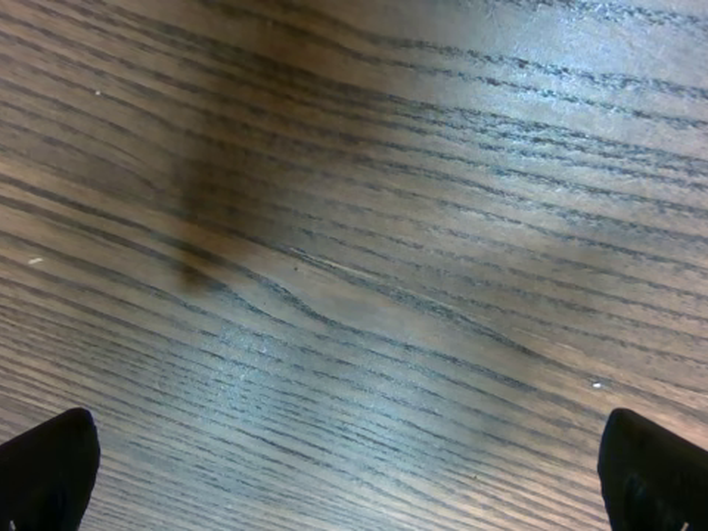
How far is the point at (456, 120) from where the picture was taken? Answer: 0.102 m
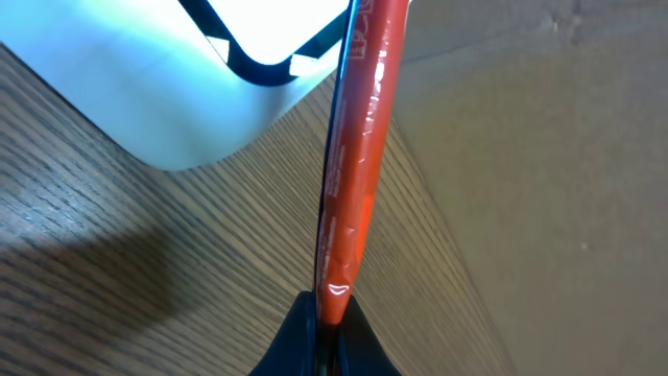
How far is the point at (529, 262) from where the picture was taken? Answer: 0.319 m
